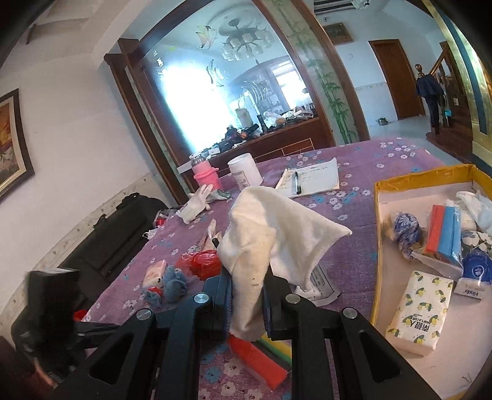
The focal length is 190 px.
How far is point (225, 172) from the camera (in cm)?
141.5
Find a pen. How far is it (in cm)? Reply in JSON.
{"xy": [297, 183], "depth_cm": 48.5}
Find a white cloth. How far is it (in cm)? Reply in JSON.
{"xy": [271, 234], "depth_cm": 10.3}
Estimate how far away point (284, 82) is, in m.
1.08
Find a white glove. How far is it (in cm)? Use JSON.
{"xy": [196, 206], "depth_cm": 60.9}
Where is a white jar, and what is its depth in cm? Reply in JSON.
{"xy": [246, 175], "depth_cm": 59.2}
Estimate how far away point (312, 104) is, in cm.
101.5
